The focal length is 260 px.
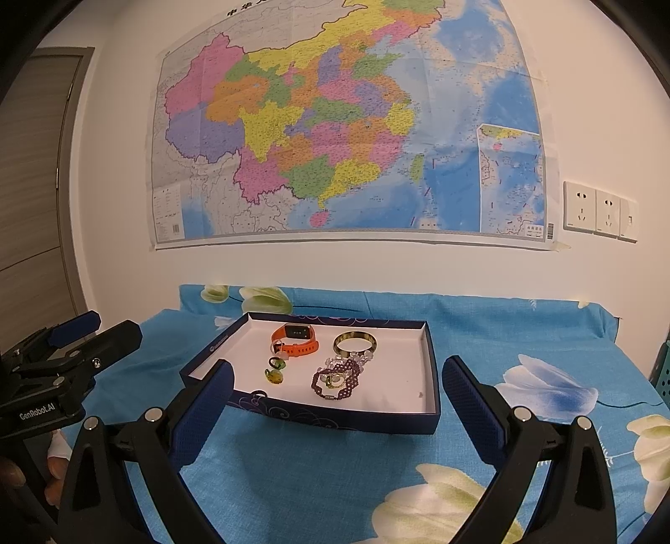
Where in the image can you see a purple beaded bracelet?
[335, 379]

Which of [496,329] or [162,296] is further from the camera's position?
[162,296]

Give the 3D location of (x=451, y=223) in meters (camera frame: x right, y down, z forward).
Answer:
(0.188, -0.108, 0.383)

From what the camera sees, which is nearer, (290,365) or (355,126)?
(290,365)

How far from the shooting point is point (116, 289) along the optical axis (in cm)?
73.5

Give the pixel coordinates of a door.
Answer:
(37,188)

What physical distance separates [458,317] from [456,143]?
0.292 m

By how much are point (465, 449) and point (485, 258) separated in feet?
1.035

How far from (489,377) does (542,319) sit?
21.0 cm

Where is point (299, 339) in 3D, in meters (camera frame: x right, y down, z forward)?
(-0.058, 0.077, 0.391)

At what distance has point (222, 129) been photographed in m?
0.429

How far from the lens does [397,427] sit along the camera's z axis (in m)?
0.210

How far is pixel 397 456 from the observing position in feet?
0.619

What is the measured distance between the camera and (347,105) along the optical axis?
0.355m

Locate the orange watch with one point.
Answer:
(295, 339)

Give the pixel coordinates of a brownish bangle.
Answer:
[355, 344]

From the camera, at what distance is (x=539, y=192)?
1.031 feet

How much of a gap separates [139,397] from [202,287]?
34.3 cm

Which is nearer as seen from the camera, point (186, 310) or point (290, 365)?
point (290, 365)

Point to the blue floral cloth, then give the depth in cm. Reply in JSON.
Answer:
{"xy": [318, 481], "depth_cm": 16.9}

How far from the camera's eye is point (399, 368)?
31.2cm

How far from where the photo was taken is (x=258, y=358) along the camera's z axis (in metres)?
0.344

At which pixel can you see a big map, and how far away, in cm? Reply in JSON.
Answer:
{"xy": [347, 134], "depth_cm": 37.5}
